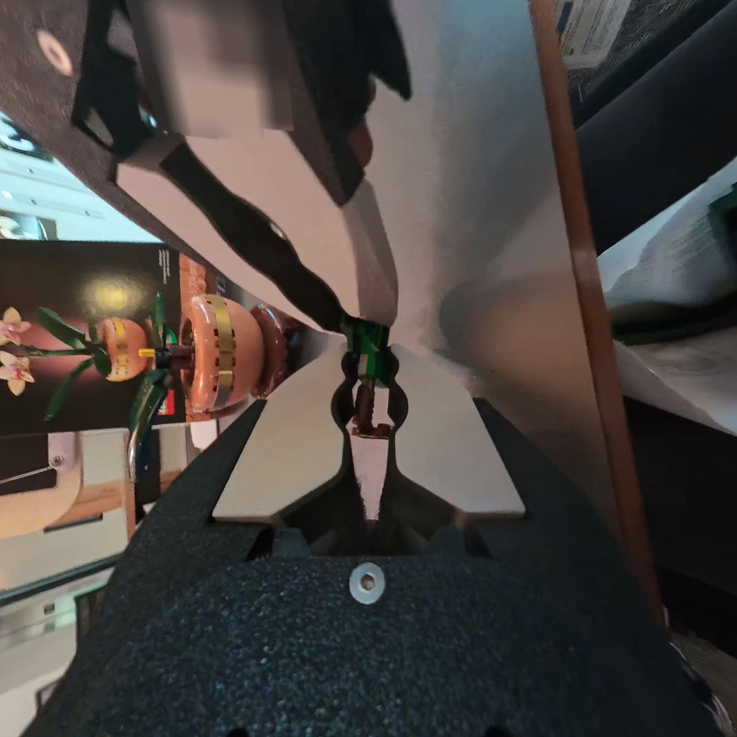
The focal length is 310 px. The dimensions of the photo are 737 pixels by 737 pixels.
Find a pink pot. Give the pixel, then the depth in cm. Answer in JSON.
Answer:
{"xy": [223, 355], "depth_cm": 19.2}

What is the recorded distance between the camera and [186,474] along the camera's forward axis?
0.072m

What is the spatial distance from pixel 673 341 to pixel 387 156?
0.193 meters

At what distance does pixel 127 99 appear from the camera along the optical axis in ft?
0.264

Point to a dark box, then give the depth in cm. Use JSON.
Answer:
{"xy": [80, 339], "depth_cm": 30.2}

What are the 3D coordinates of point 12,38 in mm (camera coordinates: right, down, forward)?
(-73, -67, 63)

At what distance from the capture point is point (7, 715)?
2.976 m

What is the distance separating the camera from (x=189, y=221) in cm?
9.6

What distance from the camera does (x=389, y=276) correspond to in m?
0.102

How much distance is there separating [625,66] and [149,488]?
1.995 metres

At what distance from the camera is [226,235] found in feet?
0.315

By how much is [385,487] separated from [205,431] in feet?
1.537

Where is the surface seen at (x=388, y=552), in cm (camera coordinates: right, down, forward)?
(1.1, 9.8, 16.4)

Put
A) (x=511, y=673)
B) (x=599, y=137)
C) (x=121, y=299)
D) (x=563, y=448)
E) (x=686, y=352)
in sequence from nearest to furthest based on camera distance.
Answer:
(x=511, y=673)
(x=563, y=448)
(x=686, y=352)
(x=599, y=137)
(x=121, y=299)

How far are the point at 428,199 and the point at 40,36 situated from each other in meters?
0.125

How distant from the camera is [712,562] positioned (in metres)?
0.178

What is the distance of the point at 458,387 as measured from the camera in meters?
0.099

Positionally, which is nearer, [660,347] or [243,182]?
[243,182]

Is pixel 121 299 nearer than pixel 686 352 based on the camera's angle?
No
